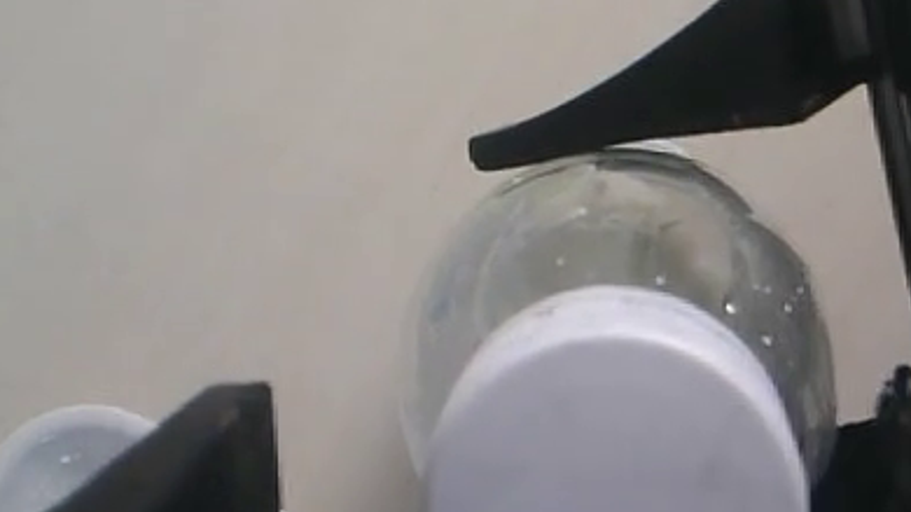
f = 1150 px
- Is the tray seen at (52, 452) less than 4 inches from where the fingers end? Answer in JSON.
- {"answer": false}
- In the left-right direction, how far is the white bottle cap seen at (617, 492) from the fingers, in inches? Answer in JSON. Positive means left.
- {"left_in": -0.1}
